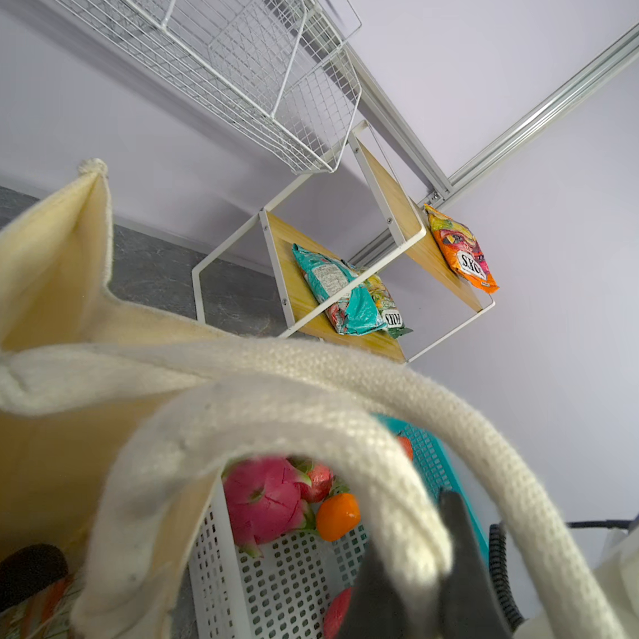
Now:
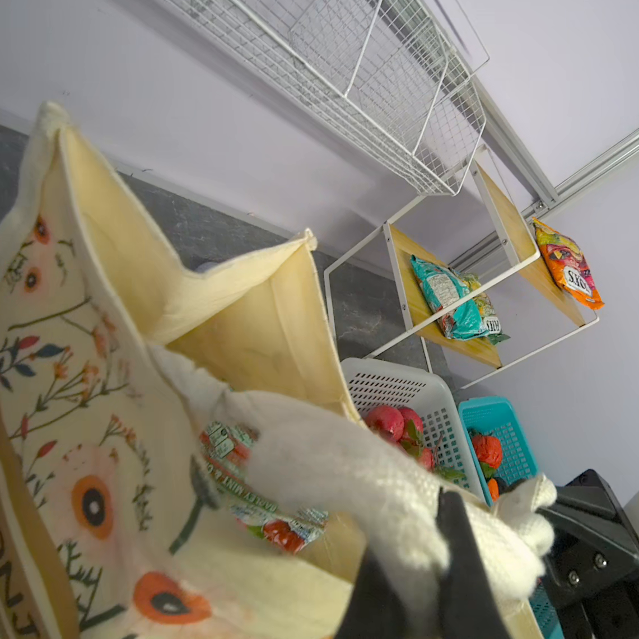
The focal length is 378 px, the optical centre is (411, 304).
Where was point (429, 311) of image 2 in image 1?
[315, 305]
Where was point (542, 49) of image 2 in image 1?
[418, 25]
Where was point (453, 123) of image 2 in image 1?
[329, 96]
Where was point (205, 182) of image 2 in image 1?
[5, 157]
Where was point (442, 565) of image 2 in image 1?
on the gripper
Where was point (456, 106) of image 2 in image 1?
[329, 76]
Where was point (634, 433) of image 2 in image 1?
[534, 412]
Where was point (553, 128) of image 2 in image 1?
[439, 114]
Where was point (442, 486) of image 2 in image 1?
moved
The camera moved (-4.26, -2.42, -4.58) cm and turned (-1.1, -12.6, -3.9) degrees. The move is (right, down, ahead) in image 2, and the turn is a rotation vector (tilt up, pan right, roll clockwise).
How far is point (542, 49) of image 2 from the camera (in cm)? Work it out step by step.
Match in image 1: (418, 25)
Lens distortion: small, but non-square pixels can throw off triangulation
Depth: about 56.9 cm
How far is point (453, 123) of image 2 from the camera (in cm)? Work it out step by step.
Match in image 1: (329, 96)
Lens distortion: small, but non-square pixels can throw off triangulation
Depth: about 63.3 cm
